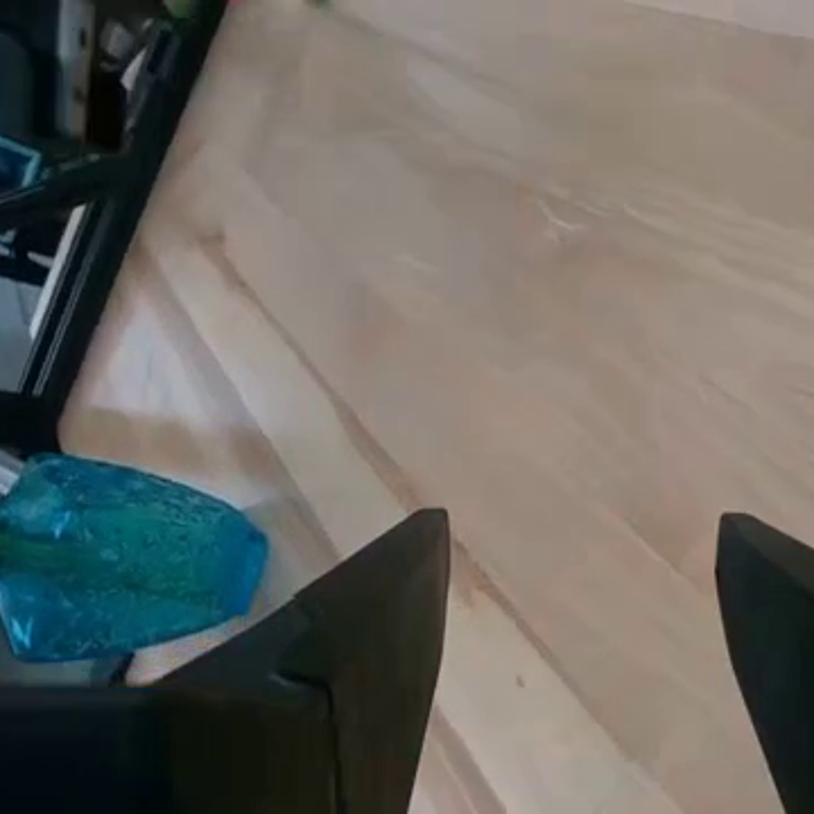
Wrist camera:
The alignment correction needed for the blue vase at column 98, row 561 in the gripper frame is 0.172 meters to the left and 0.096 meters down.
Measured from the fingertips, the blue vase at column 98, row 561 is 0.245 meters away.
